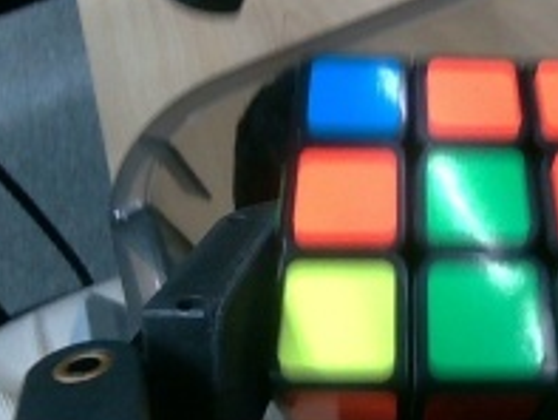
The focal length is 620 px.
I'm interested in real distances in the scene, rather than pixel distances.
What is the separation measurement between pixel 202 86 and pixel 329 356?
110 mm

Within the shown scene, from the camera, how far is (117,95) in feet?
1.277

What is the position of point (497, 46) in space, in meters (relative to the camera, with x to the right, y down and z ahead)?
(0.064, -0.049, 0.174)

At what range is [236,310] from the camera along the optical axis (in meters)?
0.071

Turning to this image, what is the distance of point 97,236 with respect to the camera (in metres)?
1.192

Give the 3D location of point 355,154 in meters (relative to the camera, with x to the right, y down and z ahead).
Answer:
(0.011, -0.008, 0.089)

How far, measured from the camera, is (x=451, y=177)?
0.279ft

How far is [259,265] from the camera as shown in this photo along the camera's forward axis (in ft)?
0.257

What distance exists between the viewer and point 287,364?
0.246 feet

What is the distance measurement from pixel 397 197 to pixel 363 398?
0.028 metres

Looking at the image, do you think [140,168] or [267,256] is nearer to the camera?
[267,256]

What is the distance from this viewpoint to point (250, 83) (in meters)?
0.167

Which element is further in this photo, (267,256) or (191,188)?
(191,188)

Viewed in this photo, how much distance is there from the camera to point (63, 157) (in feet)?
4.394

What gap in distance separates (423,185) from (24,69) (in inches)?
63.17

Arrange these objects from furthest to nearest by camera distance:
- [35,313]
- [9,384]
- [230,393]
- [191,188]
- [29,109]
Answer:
[29,109], [35,313], [9,384], [191,188], [230,393]

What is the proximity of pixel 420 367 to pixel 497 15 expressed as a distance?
0.130 metres

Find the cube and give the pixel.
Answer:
[480,219]
